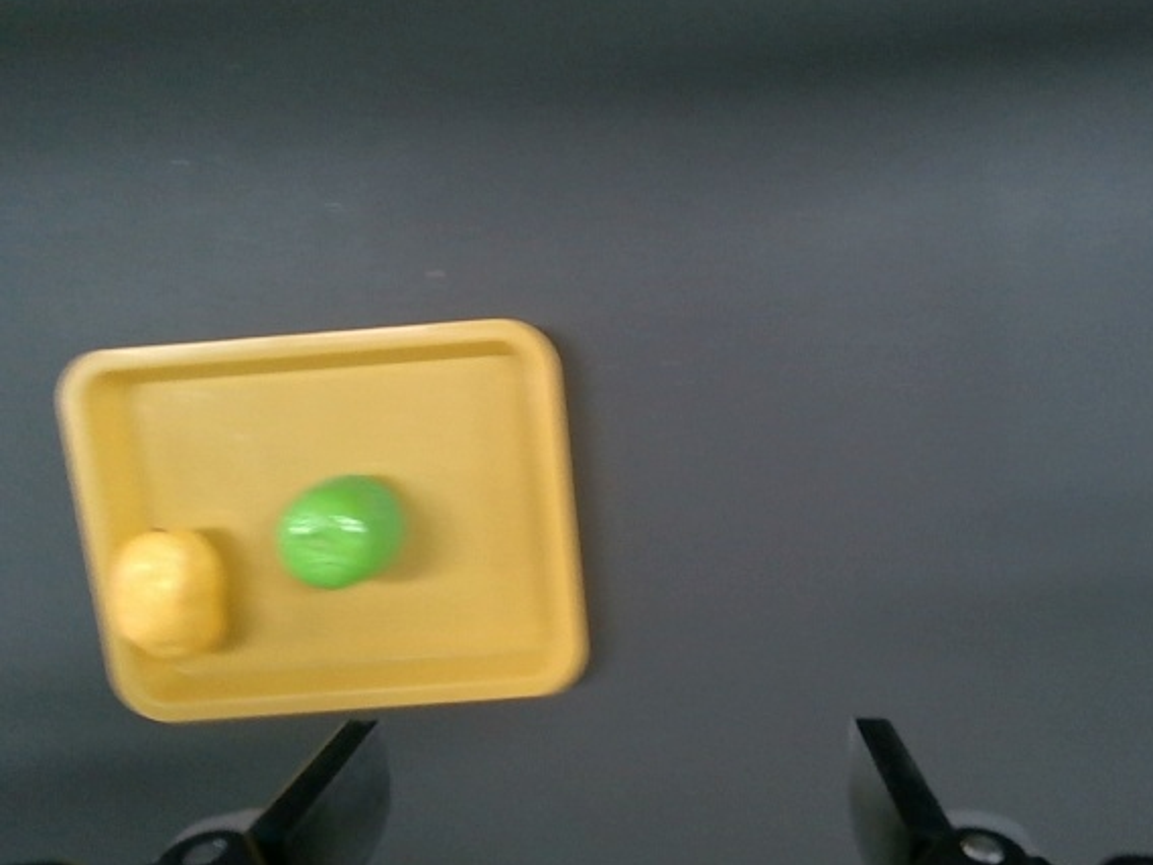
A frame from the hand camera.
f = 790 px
- Estimate how far from the lens the potato is. Tell me briefly.
- Approximately 52.0 cm.
- Estimate how far from the lens the apple is. Tell me briefly.
- Approximately 51.1 cm.
- Estimate how far from the lens the tray is. Tell me briefly.
- Approximately 55.9 cm.
- What does the apple measure across? Tell me briefly.
- Roughly 8.1 cm.
- Measure the tray located at (x=467, y=447) to the potato located at (x=169, y=593), straight line. Tell me briefly.
- Around 21.9 cm, point to point.
